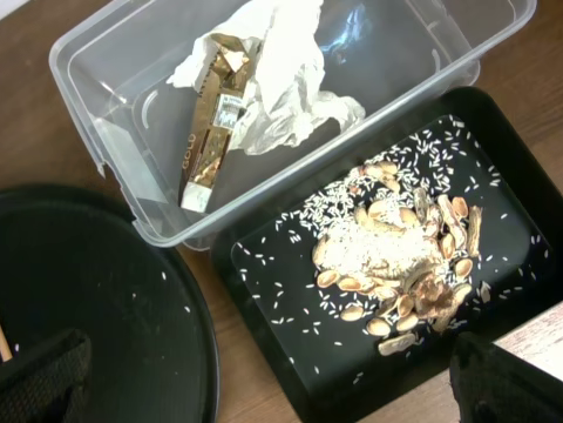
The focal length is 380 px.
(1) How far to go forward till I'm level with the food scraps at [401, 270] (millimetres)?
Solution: 212 mm more.
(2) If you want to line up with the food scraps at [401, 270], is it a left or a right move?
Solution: Right, I think.
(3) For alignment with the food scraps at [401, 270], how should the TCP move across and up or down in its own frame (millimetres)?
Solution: Move 116 mm to the right and 116 mm down.
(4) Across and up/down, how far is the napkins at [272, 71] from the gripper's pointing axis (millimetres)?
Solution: The in-plane displacement from the gripper axis to the napkins at [272, 71] amounts to 1 mm to the right and 43 mm up.
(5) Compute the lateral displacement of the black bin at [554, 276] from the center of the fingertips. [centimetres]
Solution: Close to 24.3 cm to the right.
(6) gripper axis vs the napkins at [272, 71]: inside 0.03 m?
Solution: No
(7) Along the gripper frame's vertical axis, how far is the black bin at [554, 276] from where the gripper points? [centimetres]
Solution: For the arm to point straight at the black bin at [554, 276], its up/down shift in the tool frame is 11.4 cm down.
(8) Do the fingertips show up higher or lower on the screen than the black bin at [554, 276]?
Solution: In the picture, the fingertips appear lower than the black bin at [554, 276].
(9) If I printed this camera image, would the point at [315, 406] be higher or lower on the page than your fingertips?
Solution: In the camera image, the point at [315, 406] appears lower than the fingertips.
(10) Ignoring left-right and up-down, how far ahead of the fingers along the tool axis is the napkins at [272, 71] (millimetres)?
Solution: 293 mm forward.
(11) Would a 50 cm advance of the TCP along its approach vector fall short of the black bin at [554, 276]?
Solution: No
